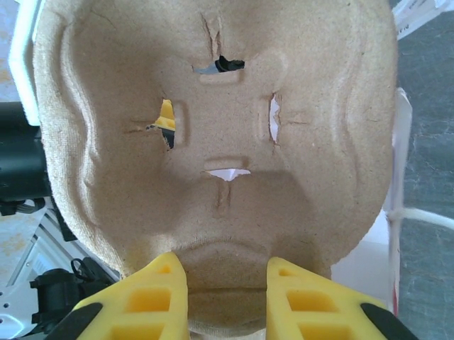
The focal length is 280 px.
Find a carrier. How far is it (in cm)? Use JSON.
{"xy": [213, 106], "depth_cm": 10.0}
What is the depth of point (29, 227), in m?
0.682
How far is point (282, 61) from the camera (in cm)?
9.0
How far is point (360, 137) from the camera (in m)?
0.079
